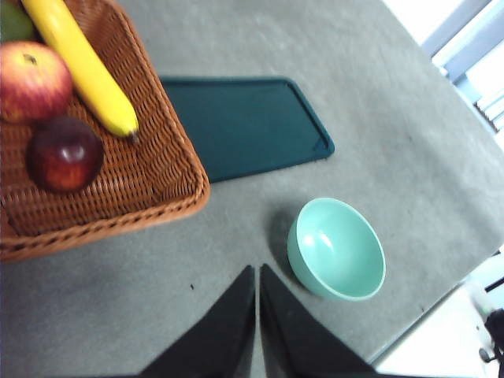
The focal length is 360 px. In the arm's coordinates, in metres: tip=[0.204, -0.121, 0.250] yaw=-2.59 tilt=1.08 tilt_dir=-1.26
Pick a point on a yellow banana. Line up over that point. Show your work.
Yellow banana: pixel (83, 66)
Where the gripper would land: below the picture
Offset right in the picture ≈ -0.123 m
Offset up in the picture ≈ 0.269 m
Picture right, in the arm's axes = (cos(yaw), sin(yaw)) = (cos(-2.59), sin(-2.59)) = (-0.852, -0.524)
Picture up, in the arm's axes = (-sin(yaw), cos(yaw)) = (0.524, -0.852)
Move = offset right × picture right + offset up × picture up = -0.123 × (-0.852, -0.524) + 0.269 × (0.524, -0.852) = (0.246, -0.165) m
Target = tip + move = (0.204, -0.121) + (0.246, -0.165) = (0.450, -0.286) m
Length of the move = √(0.246² + (-0.165)²) = 0.296 m
Already lined up (within 0.02 m)? 0.296 ≥ 0.02, so no
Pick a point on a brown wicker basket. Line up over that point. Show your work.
Brown wicker basket: pixel (165, 178)
Where the gripper would land: below the picture
Offset right in the picture ≈ -0.020 m
Offset up in the picture ≈ 0.184 m
Picture right, in the arm's axes = (cos(yaw), sin(yaw)) = (cos(-2.59), sin(-2.59)) = (-0.852, -0.524)
Picture up, in the arm's axes = (-sin(yaw), cos(yaw)) = (0.524, -0.852)
Move = offset right × picture right + offset up × picture up = -0.020 × (-0.852, -0.524) + 0.184 × (0.524, -0.852) = (0.113, -0.146) m
Target = tip + move = (0.204, -0.121) + (0.113, -0.146) = (0.317, -0.267) m
Length of the move = √(0.113² + (-0.146)²) = 0.185 m
Already lined up (within 0.02 m)? 0.185 ≥ 0.02, so no
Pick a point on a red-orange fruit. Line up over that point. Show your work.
Red-orange fruit: pixel (31, 79)
Where the gripper would land: below the picture
Offset right in the picture ≈ -0.148 m
Offset up in the picture ≈ 0.207 m
Picture right, in the arm's axes = (cos(yaw), sin(yaw)) = (cos(-2.59), sin(-2.59)) = (-0.852, -0.524)
Picture up, in the arm's axes = (-sin(yaw), cos(yaw)) = (0.524, -0.852)
Move = offset right × picture right + offset up × picture up = -0.148 × (-0.852, -0.524) + 0.207 × (0.524, -0.852) = (0.235, -0.099) m
Target = tip + move = (0.204, -0.121) + (0.235, -0.099) = (0.439, -0.220) m
Length of the move = √(0.235² + (-0.099)²) = 0.255 m
Already lined up (within 0.02 m)? 0.255 ≥ 0.02, so no
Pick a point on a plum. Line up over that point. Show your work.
Plum: pixel (64, 154)
Where the gripper would land: below the picture
Offset right in the picture ≈ -0.104 m
Offset up in the picture ≈ 0.150 m
Picture right, in the arm's axes = (cos(yaw), sin(yaw)) = (cos(-2.59), sin(-2.59)) = (-0.852, -0.524)
Picture up, in the arm's axes = (-sin(yaw), cos(yaw)) = (0.524, -0.852)
Move = offset right × picture right + offset up × picture up = -0.104 × (-0.852, -0.524) + 0.150 × (0.524, -0.852) = (0.167, -0.073) m
Target = tip + move = (0.204, -0.121) + (0.167, -0.073) = (0.371, -0.194) m
Length of the move = √(0.167² + (-0.073)²) = 0.182 m
Already lined up (within 0.02 m)? 0.182 ≥ 0.02, so no
